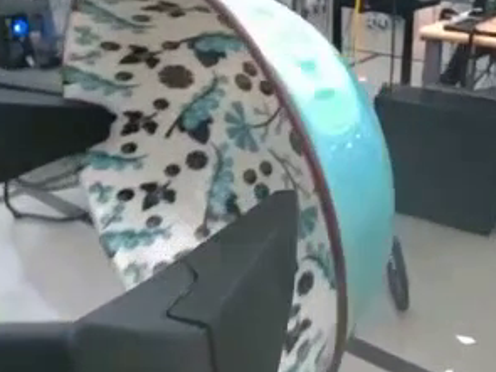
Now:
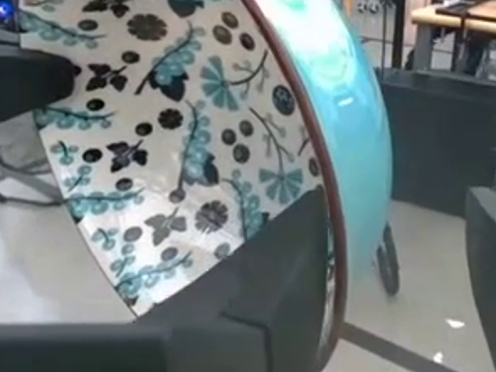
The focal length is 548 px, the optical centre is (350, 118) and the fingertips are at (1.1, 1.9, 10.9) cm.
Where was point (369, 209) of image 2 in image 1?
[374, 234]
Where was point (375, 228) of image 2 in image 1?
[381, 249]
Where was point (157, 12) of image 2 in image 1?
[185, 63]
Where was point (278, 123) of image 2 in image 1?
[294, 163]
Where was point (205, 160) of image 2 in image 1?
[228, 199]
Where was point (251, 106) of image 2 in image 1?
[270, 148]
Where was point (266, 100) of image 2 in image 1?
[284, 142]
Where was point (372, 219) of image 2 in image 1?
[376, 242]
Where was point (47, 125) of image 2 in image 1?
[86, 167]
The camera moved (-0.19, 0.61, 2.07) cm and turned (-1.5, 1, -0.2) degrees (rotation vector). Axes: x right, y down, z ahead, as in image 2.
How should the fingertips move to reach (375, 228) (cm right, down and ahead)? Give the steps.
Match in image 1: (381, 249)
Lens distortion: small
With the camera's turn undone = (381, 249) rotated by (1.5, -1, 0.2) degrees = (371, 234)
Disparity in y = 234 − 228 = 6 px, too small to triangulate
Estimated depth ≈ 11.6 cm
Right of the camera = (x − centre x) × depth / focal length = (375 − 350) × 11.6 / 548 = 0.5 cm
Down from the camera = (y − centre y) × depth / focal length = (228 − 118) × 11.6 / 548 = 2.3 cm
Offset = (right, down, depth) − fingertips = (0.5, 2.3, 11.6) − (1.1, 1.9, 10.9) = (-0.6, 0.4, 0.7) cm
Would the fingertips close on that exact spot? yes
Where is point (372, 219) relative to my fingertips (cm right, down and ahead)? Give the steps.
Match in image 1: (376, 242)
Lens distortion: small
With the camera's turn undone = (376, 242) rotated by (1.5, -1, 0.2) degrees = (366, 227)
Disparity in y = 227 − 219 = 8 px, too small to triangulate
Estimated depth ≈ 11.4 cm
Right of the camera = (x − centre x) × depth / focal length = (372 − 350) × 11.4 / 548 = 0.5 cm
Down from the camera = (y − centre y) × depth / focal length = (219 − 118) × 11.4 / 548 = 2.1 cm
Offset = (right, down, depth) − fingertips = (0.5, 2.1, 11.4) − (1.1, 1.9, 10.9) = (-0.6, 0.2, 0.5) cm
Would the fingertips close on that exact spot? yes
